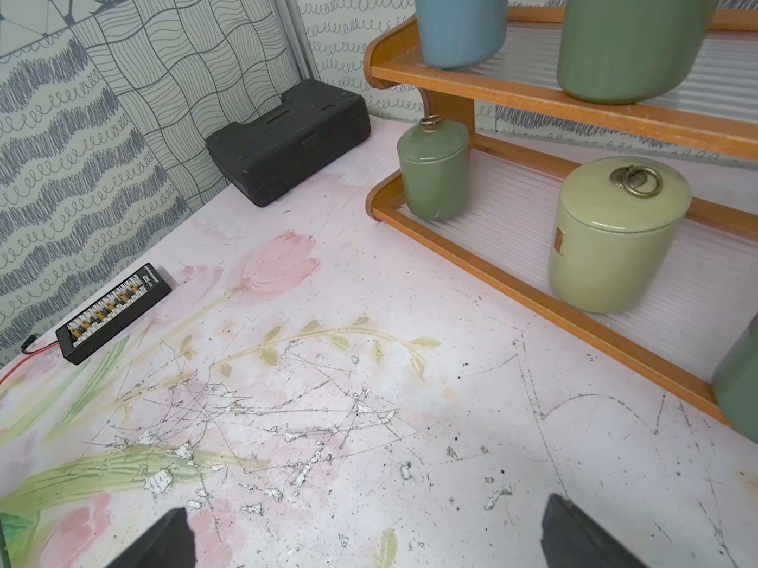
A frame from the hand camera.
> Tell me how the hand must move, in its own frame, to be at the green canister at pixel (433, 146). I need it in cm. Format: JSON Count right and down and forward as positive.
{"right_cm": 6.5, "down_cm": -6.7, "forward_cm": 33.7}
> My fingers vs the pale blue glossy ceramic canister at pixel (463, 26): how far apart, left to right (cm)? Format: JSON Use signs: + is right.
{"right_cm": 7.5}
> how much further forward from the fingertips to the pale blue glossy ceramic canister at pixel (463, 26)
I need it in cm. Format: JSON
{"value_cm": 29.5}
> I want to point straight at the pale blue glossy ceramic canister at pixel (463, 26). In my camera view, up or down? Format: JSON
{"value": "up"}
